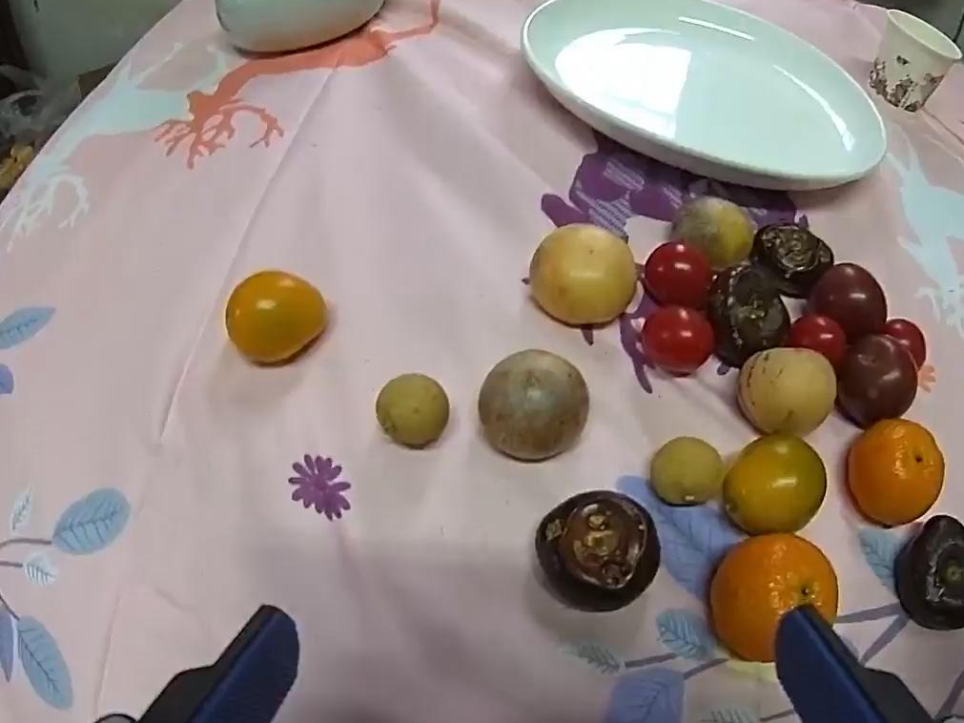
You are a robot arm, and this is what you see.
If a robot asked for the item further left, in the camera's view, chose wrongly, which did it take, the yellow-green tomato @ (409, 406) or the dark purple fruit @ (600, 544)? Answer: the dark purple fruit
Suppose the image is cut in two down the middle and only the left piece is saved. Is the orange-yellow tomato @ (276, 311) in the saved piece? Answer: yes
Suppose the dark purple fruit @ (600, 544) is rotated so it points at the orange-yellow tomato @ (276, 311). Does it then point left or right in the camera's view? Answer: left
